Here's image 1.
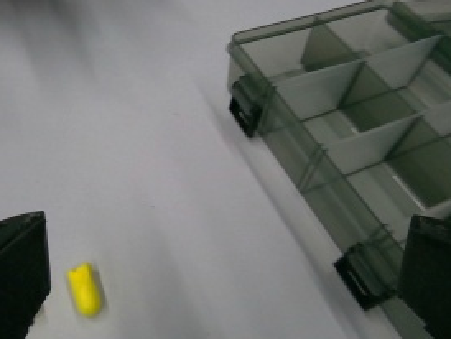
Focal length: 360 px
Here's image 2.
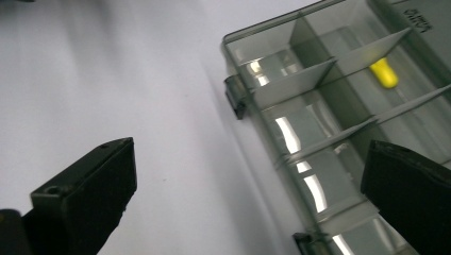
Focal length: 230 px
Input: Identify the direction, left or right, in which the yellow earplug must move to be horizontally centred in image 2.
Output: left
